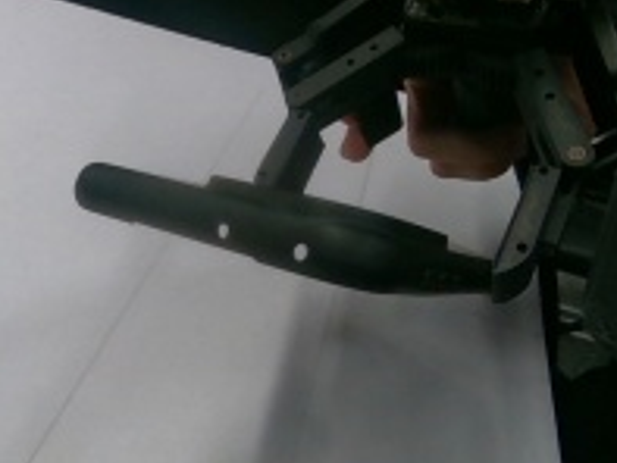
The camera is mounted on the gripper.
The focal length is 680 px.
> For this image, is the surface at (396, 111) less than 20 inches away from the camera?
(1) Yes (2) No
1
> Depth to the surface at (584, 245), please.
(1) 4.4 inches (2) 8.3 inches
2
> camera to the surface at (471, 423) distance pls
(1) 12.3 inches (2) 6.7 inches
1
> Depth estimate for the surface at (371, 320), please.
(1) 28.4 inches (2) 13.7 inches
2
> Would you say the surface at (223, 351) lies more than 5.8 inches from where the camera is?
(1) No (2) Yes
2
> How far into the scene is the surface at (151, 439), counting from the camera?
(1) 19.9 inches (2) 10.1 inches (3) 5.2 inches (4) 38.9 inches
2
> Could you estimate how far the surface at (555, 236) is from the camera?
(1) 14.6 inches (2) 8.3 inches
2
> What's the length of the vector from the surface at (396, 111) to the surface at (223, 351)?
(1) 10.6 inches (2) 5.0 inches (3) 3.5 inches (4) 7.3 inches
2
